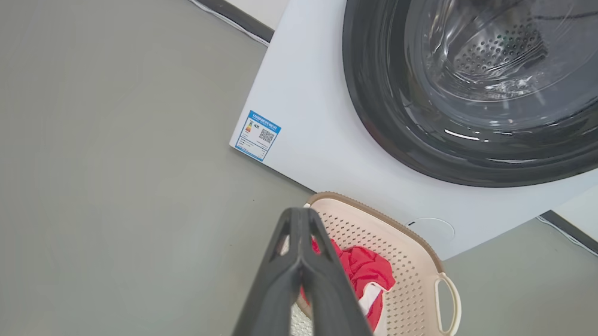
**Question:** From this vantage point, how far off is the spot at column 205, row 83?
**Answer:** roughly 86.7 centimetres

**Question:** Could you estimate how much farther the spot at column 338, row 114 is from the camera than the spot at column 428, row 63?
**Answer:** roughly 8.0 centimetres

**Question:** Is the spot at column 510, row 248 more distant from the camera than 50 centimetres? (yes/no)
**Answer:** yes

